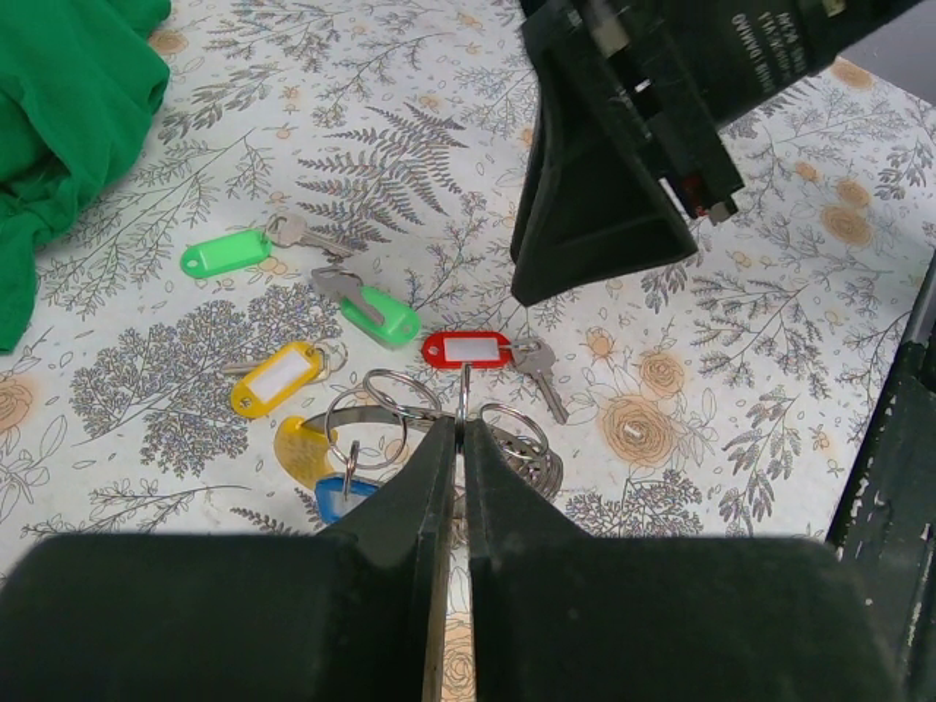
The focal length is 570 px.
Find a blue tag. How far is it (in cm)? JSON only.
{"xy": [329, 489], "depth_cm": 25.1}
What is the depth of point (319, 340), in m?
0.29
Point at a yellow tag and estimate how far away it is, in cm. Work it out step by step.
Position in the image: (300, 446)
Endpoints: (279, 427), (327, 474)
Apparent size = sqrt((327 - 279)**2 + (474 - 427)**2) = 67 px
True size ~ 3.3 cm
Distance = focal length * true size / apparent size = 570 * 3.3 / 67 = 28.1 cm
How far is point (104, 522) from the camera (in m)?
0.24
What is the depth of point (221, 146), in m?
0.35
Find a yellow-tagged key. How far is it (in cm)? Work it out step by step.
Position in the image: (294, 364)
Endpoints: (235, 411), (315, 349)
Apparent size = sqrt((315 - 235)**2 + (411 - 349)**2) = 101 px
True size ~ 4.8 cm
Distance = focal length * true size / apparent size = 570 * 4.8 / 101 = 27.1 cm
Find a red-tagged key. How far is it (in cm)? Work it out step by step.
Position in the image: (446, 350)
Endpoints: (421, 351), (509, 348)
Apparent size = sqrt((509 - 421)**2 + (351 - 348)**2) = 88 px
True size ~ 4.8 cm
Distance = focal length * true size / apparent size = 570 * 4.8 / 88 = 31.1 cm
